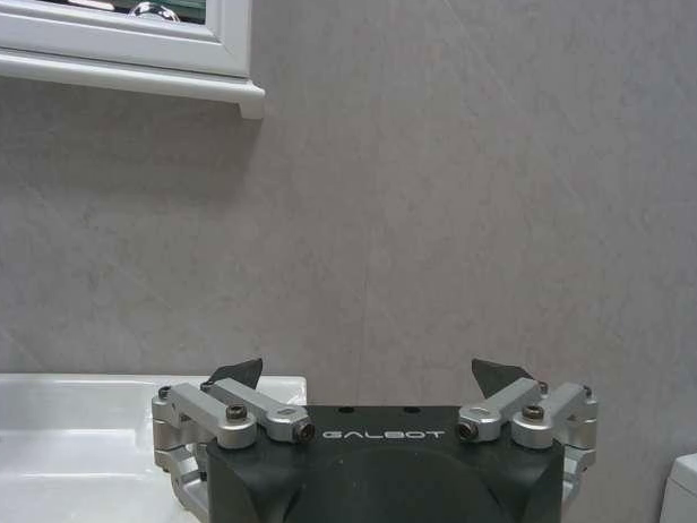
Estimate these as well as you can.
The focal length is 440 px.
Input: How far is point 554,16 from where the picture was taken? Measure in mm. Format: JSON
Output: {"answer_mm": 645}
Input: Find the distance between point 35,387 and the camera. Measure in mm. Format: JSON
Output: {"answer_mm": 566}
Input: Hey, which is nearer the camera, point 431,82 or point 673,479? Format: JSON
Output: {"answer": "point 431,82"}
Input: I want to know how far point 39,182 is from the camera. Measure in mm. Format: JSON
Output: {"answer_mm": 559}
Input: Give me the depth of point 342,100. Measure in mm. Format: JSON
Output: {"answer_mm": 615}
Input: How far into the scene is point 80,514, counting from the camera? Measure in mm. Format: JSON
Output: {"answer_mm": 456}
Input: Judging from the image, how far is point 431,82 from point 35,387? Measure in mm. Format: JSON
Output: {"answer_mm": 677}
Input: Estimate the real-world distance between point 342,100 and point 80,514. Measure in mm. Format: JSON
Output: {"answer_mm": 584}
